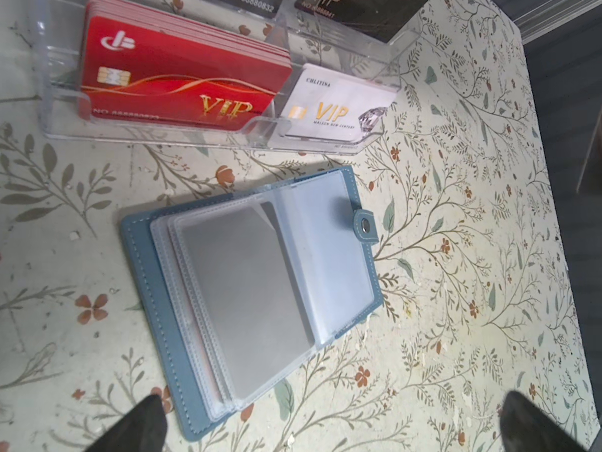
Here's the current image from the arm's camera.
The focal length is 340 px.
In the picture, does the card holder @ (x=255, y=273) sit to the left or to the right of the jaws of the gripper?
=> left
Relative to the floral table cover @ (x=4, y=355), is the card holder @ (x=255, y=273) on the left or the right in the image?
=> right
Seen from the camera, does the floral table cover @ (x=4, y=355) appear closer or farther than the card holder @ (x=255, y=273)?
=> closer
